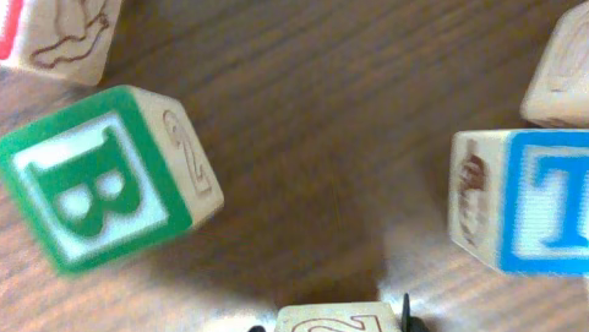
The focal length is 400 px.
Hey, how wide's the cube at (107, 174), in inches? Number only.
1.6
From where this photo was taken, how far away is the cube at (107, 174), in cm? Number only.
7.4
